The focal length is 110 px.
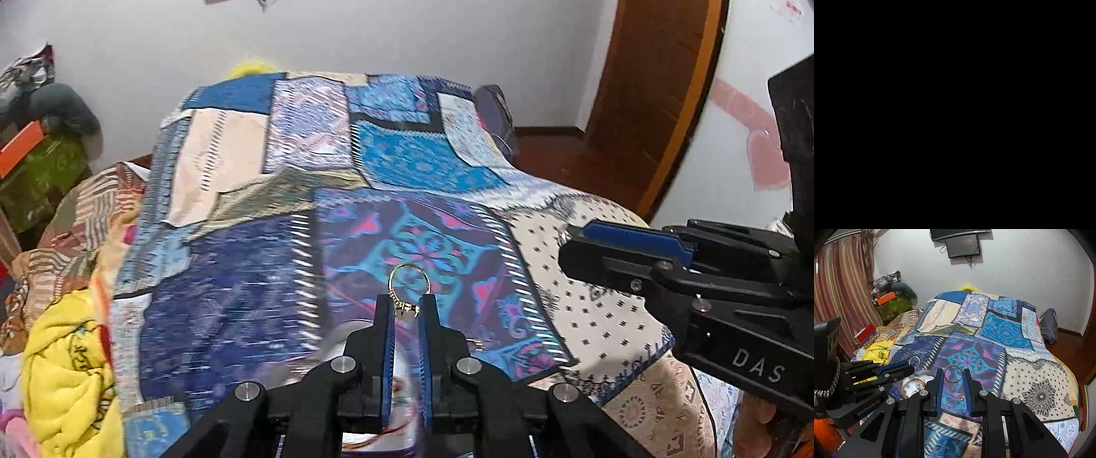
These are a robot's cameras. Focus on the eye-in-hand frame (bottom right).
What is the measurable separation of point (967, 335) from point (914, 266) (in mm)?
1599

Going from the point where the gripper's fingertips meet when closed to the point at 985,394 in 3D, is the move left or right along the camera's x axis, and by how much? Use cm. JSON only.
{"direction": "right", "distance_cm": 2.5}

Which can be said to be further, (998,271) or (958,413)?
(998,271)

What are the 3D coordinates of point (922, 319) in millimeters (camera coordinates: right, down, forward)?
(-172, -154, 623)

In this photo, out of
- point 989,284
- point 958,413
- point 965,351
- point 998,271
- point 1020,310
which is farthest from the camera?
point 989,284

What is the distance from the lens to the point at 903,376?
14.2 centimetres

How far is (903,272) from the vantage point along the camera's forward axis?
1.378 metres

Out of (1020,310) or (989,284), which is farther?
(989,284)

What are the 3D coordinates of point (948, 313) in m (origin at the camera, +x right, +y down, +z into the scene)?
(-0.019, -0.198, 0.653)

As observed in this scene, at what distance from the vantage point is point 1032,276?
844mm

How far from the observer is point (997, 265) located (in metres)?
0.957

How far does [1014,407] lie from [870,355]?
663 millimetres

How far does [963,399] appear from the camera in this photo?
234 millimetres

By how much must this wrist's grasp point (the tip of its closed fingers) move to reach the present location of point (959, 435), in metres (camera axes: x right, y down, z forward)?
(0.015, 0.144, 0.033)

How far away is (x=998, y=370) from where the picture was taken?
0.852 ft

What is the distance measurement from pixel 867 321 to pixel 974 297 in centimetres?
174.5

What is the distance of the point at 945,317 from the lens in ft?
2.082

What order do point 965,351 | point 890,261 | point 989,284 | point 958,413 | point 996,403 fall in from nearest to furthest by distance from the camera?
point 996,403
point 958,413
point 965,351
point 989,284
point 890,261

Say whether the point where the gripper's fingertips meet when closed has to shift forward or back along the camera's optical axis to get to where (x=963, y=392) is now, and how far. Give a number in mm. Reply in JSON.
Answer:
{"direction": "forward", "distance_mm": 118}

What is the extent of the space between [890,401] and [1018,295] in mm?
1547

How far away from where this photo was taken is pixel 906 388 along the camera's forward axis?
0.783ft

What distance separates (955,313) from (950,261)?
1008mm

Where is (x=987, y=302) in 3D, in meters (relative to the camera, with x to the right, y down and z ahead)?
(0.235, -0.282, 0.644)

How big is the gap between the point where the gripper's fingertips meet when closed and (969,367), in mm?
157

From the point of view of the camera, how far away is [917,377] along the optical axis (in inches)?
10.39

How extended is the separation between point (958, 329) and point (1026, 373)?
0.308 m
